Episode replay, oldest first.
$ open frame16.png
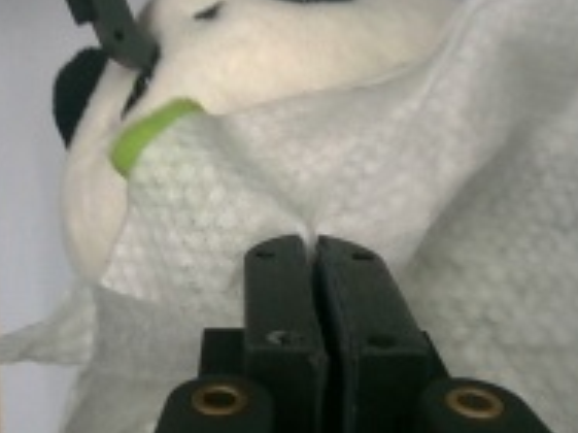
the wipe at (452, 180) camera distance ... 12 cm
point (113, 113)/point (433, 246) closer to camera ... point (433, 246)
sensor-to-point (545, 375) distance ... 11 cm
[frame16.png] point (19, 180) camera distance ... 28 cm
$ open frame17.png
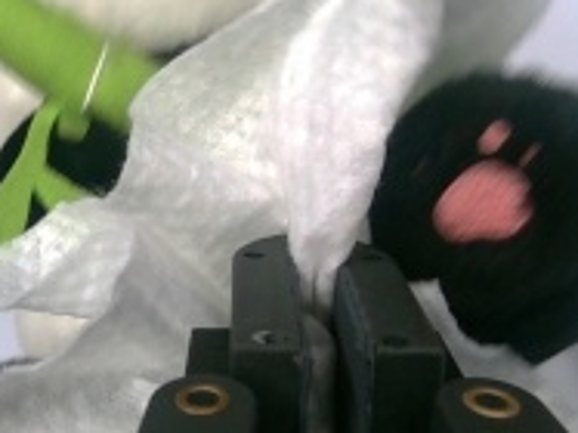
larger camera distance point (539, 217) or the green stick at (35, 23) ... the green stick at (35, 23)
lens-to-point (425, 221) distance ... 10 cm
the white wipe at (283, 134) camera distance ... 11 cm
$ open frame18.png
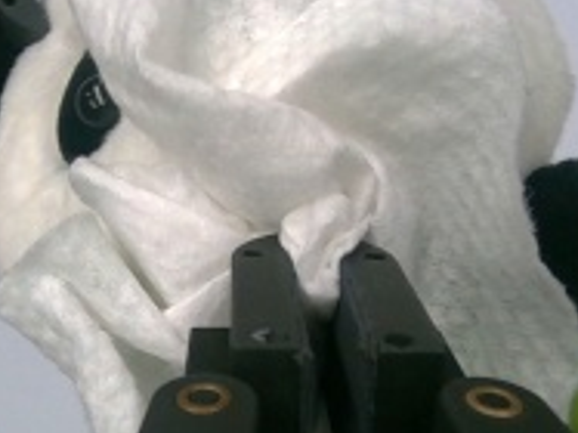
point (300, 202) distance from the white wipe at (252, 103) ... 2 cm
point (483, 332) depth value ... 11 cm
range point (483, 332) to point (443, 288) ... 1 cm
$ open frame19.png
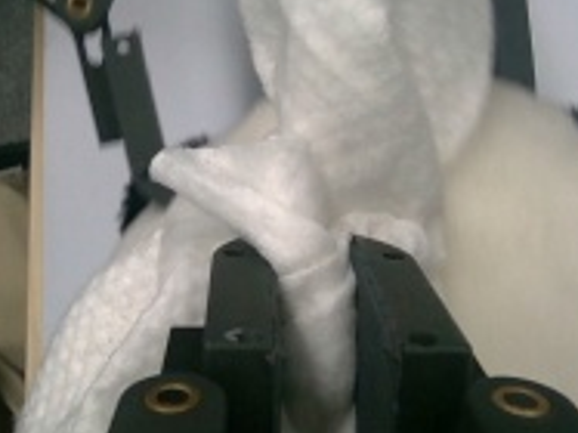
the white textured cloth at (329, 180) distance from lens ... 11 cm
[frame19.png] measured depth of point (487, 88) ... 13 cm
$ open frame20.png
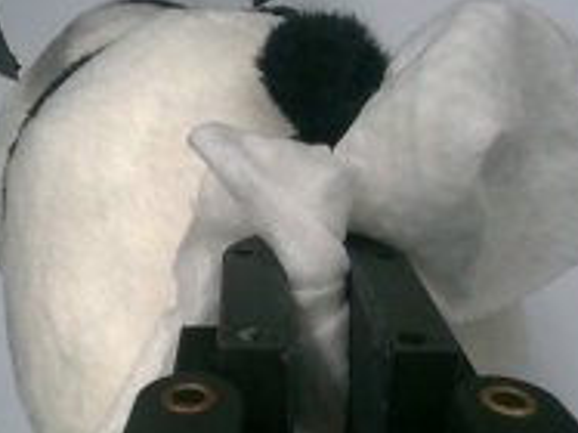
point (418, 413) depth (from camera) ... 7 cm
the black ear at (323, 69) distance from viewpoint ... 12 cm
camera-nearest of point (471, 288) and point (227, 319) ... point (227, 319)
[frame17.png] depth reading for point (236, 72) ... 11 cm
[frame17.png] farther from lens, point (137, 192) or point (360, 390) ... point (137, 192)
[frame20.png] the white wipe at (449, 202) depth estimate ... 10 cm
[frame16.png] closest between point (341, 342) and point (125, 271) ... point (341, 342)
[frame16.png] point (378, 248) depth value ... 11 cm
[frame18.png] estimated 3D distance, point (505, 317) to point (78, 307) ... 7 cm
